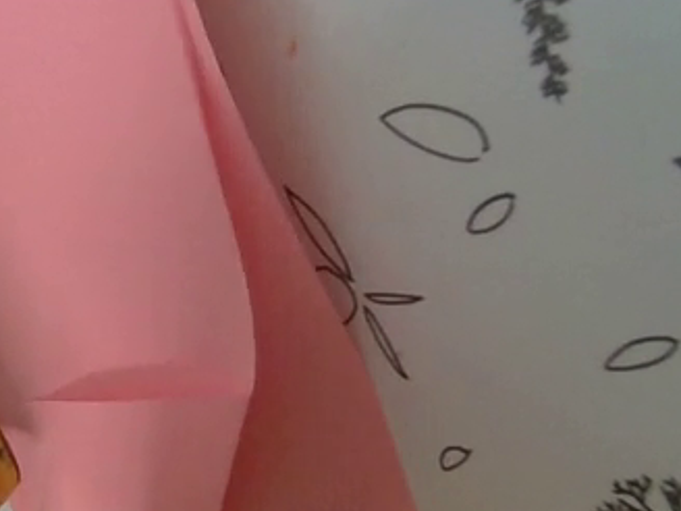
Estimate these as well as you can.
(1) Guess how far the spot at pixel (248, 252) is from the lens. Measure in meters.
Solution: Approx. 0.085 meters
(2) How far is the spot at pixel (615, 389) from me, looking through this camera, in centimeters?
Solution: Approx. 6.6 centimeters
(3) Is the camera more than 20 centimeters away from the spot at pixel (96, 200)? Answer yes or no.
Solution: No
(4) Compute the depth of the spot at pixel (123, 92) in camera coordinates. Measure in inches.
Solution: Approx. 3.5 inches
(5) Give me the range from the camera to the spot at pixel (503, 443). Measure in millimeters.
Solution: Approx. 74 millimeters
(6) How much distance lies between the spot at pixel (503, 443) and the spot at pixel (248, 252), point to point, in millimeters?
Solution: Approx. 31 millimeters
